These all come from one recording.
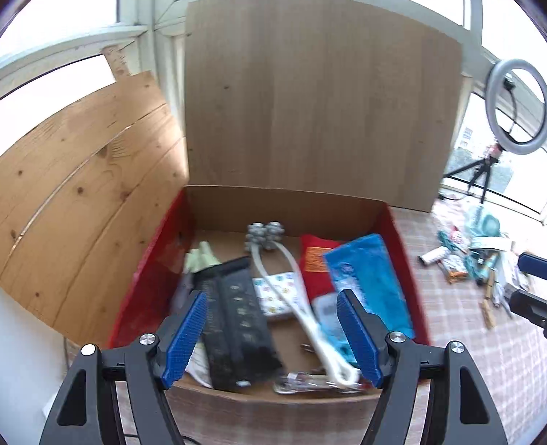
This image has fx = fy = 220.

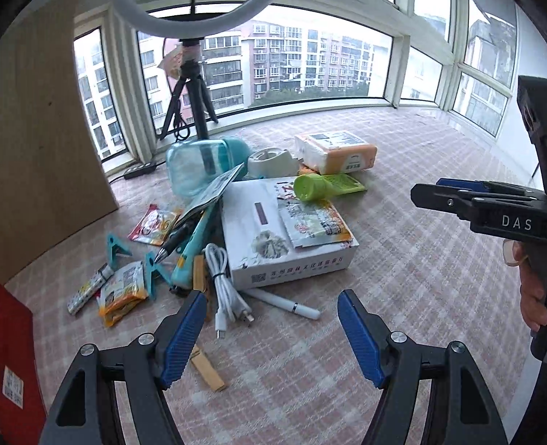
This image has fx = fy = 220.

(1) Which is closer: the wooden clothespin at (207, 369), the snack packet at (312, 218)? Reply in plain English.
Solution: The wooden clothespin is the nearer one.
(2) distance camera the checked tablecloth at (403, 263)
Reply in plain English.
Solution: I'd say 22.2 cm.
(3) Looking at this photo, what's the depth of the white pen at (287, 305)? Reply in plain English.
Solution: About 18.6 cm from the camera.
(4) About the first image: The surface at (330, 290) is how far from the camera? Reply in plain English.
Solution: 24.2 cm.
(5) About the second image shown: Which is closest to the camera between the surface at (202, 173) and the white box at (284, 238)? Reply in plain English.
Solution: It's the white box at (284, 238).
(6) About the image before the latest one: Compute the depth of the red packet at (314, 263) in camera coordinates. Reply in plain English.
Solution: About 26.9 cm from the camera.
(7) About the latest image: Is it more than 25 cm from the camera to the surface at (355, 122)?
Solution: Yes.
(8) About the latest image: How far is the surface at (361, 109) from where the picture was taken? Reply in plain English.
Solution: It's 63.4 cm away.
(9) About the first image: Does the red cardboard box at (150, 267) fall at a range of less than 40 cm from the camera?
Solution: Yes.
